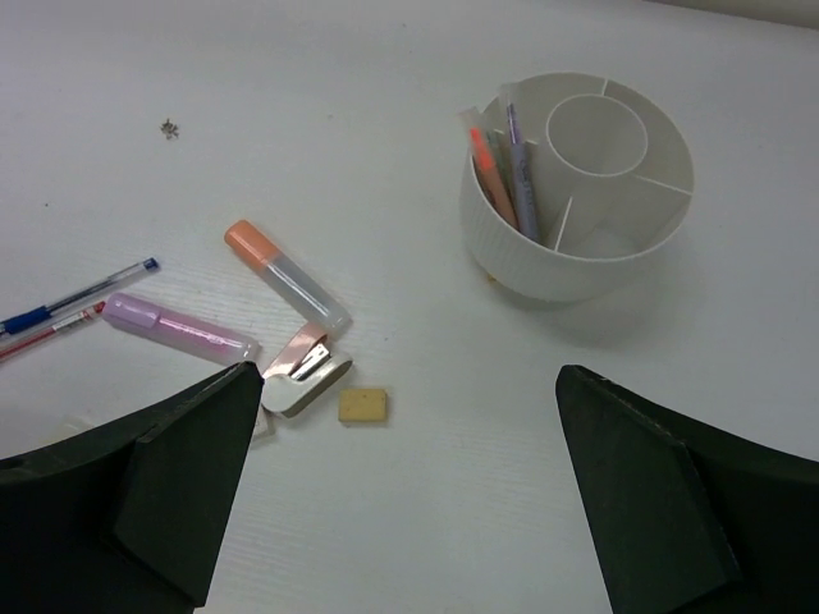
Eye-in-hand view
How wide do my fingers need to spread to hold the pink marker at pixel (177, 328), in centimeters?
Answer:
Maybe 2.6 cm.
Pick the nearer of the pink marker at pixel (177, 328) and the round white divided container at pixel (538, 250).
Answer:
The round white divided container, I think.
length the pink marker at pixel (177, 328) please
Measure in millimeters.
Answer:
Approximately 118 mm.
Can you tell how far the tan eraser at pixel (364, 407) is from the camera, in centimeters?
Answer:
Around 34.6 cm.
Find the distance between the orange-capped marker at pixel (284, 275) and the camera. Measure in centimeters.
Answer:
Looks like 37.7 cm.
